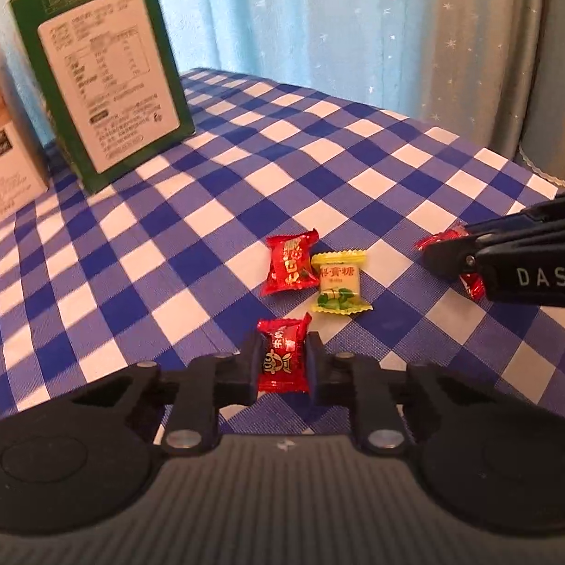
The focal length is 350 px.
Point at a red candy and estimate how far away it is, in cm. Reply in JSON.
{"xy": [283, 371], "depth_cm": 14.5}
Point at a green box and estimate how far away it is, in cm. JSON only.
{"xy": [92, 30], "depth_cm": 20.2}
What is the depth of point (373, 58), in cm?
66.7
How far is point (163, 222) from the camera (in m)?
0.241
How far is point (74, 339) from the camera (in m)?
0.181
